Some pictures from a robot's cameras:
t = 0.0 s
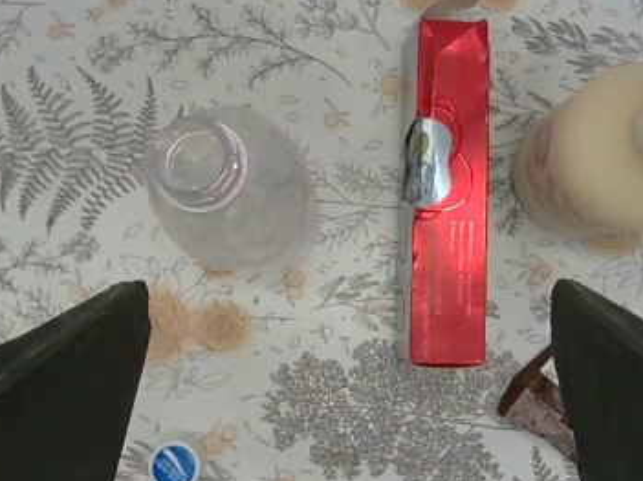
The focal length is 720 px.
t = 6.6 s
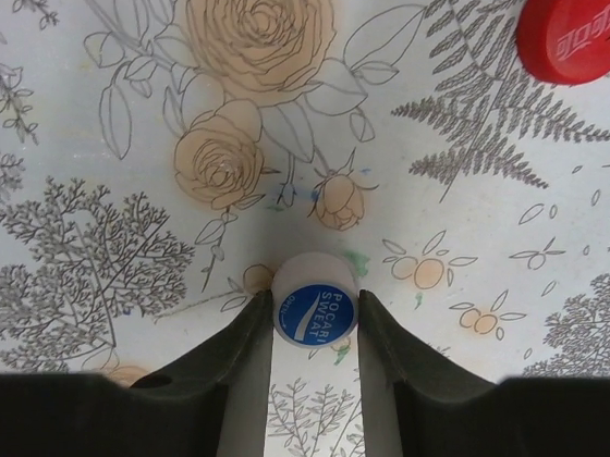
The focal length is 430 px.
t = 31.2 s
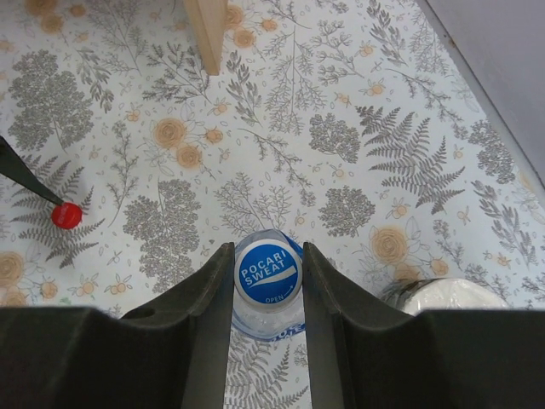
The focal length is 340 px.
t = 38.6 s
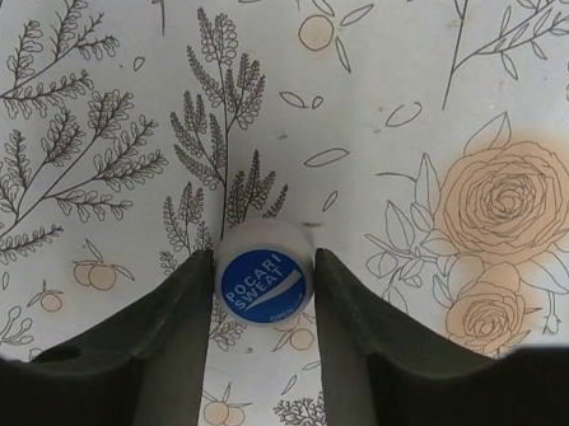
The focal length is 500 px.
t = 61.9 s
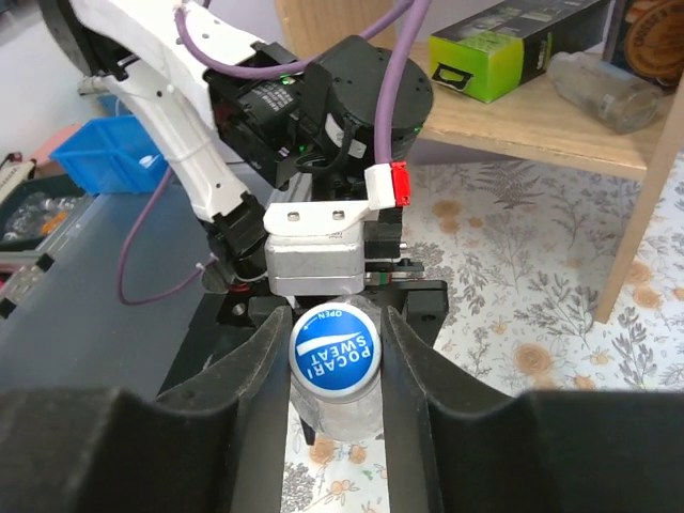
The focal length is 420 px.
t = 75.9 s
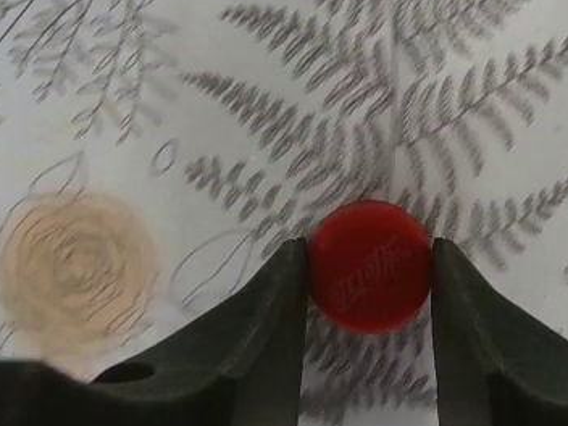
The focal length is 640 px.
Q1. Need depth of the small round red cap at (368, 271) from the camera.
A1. 5.6 in

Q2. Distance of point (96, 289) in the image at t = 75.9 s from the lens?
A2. 6.5 in

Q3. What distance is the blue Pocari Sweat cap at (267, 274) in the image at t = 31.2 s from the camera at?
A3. 5.0 in

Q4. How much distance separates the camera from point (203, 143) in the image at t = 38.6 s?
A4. 5.6 in

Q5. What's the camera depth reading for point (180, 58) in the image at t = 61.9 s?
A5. 11.7 in

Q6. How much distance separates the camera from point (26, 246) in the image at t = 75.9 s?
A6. 6.6 in

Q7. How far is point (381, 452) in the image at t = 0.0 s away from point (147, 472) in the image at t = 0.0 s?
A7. 5.4 in

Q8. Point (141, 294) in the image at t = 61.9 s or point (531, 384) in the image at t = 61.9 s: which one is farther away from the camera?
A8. Point (141, 294) in the image at t = 61.9 s

